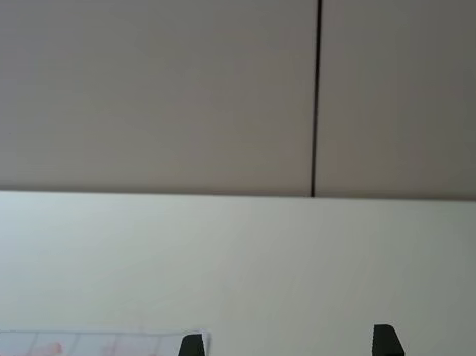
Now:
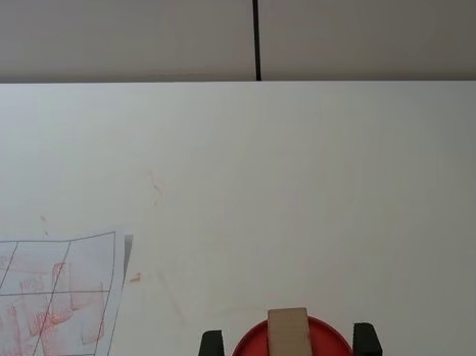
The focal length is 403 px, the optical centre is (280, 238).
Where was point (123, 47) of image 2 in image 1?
[204, 168]
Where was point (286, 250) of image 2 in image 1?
[341, 354]
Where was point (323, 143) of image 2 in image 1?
[370, 257]
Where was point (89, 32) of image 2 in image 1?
[179, 156]
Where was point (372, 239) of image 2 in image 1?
[414, 348]
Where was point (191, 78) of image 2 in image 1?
[257, 192]
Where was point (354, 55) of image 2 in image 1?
[396, 180]
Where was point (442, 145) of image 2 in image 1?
[474, 263]
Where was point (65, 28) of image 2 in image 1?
[162, 153]
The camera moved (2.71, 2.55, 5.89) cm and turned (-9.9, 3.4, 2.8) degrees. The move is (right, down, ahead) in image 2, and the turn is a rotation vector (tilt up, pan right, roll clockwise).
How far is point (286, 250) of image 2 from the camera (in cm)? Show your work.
Match in image 1: (341, 354)
Lens distortion: small
Corrected for the turn = (341, 354) rotated by (9.9, -3.4, -2.8) degrees = (319, 279)
Disparity in x = 319 − 286 = 33 px
Pixels from centre = 319 − 280 = 39 px
Depth = (focal length × move right − pixels from centre × move ahead) ÷ disparity = (403 × 2.71 − 39 × 5.89) ÷ 33 = (1092.13 − 229.71) ÷ 33 = 862.42 ÷ 33 = 26.1 cm
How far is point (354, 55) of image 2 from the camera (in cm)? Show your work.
Match in image 1: (396, 180)
Lens distortion: small
Corrected for the turn = (396, 180) rotated by (9.9, -3.4, -2.8) degrees = (370, 103)
Disparity in y = 103 − 55 = 48 px
Pixels from centre = 103 − 238 = -135 px
Depth = (focal length × move down − pixels from centre × move ahead) ÷ disparity = (403 × 2.55 − (-135) × 5.89) ÷ 48 = (1027.65 − (-795.15)) ÷ 48 = 1822.8 ÷ 48 = 38.0 cm
